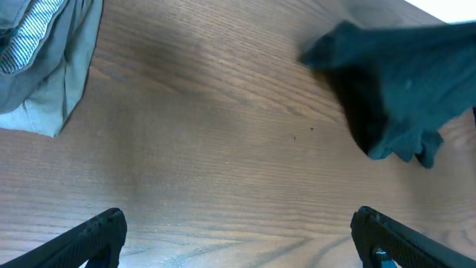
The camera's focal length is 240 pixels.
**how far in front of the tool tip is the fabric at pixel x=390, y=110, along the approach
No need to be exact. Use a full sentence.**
The approach depth from the fingertips to the fabric at pixel x=390, y=110 is about 29 cm.

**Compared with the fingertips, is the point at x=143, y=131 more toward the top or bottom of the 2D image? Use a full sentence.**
The point at x=143, y=131 is closer to the top edge than the fingertips.

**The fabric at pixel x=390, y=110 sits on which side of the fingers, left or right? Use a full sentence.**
Relative to the gripper, the fabric at pixel x=390, y=110 is on the right.

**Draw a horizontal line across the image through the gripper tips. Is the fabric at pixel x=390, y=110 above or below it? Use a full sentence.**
The fabric at pixel x=390, y=110 appears above the gripper tips in the image.

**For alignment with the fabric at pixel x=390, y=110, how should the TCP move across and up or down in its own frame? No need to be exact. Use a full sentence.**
Aligning the claw with the fabric at pixel x=390, y=110 in the gripper frame takes 24 cm right and 6 cm down.

